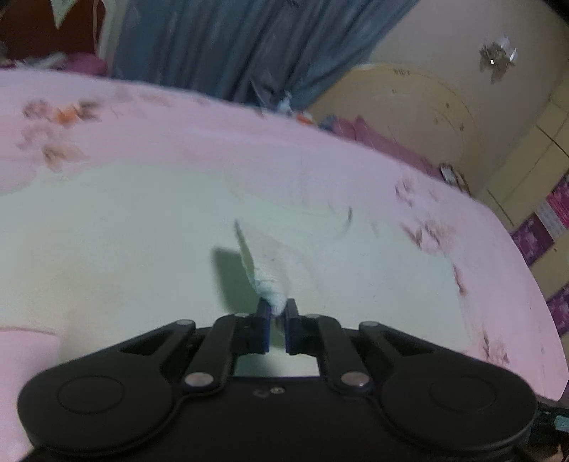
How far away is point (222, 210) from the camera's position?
0.230 metres

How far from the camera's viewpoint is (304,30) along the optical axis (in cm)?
107.0

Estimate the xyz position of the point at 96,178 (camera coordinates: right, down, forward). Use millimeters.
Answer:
(-160, -53, 187)

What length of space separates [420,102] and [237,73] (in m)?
1.190

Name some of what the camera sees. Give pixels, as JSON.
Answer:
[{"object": "garment", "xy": [265, 280]}]

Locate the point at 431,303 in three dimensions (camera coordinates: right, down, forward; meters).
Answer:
(0.179, 0.075, 0.270)

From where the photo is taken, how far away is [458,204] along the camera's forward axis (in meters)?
0.590

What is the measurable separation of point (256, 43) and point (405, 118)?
42.30 inches

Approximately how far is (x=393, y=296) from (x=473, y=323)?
16.6 centimetres

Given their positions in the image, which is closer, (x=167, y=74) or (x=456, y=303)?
(x=456, y=303)

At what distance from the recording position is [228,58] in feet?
3.634

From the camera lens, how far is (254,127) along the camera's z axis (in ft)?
1.193

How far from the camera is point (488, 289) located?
1.207 feet

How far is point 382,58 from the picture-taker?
3.942 feet

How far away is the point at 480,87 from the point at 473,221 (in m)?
1.648

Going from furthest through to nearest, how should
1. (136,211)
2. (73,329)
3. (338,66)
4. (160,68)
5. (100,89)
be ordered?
(338,66) → (160,68) → (100,89) → (136,211) → (73,329)

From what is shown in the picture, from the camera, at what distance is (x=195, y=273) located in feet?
0.578

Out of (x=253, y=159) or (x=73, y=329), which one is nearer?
(x=73, y=329)
